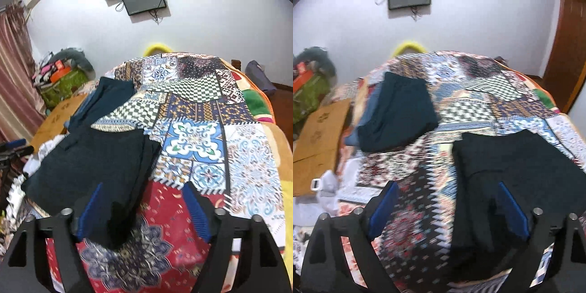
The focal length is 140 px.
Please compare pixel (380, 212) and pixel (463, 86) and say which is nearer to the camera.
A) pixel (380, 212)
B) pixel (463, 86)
A
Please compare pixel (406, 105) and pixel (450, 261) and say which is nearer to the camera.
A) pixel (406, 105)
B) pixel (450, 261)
B
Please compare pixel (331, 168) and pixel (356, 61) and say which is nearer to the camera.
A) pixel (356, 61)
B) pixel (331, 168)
B
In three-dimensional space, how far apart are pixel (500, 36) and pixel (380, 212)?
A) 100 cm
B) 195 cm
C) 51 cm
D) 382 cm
B
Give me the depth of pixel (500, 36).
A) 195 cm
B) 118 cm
B
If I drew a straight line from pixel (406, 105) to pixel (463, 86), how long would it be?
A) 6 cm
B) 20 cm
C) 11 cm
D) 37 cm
B
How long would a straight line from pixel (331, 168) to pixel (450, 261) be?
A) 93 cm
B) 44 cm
B
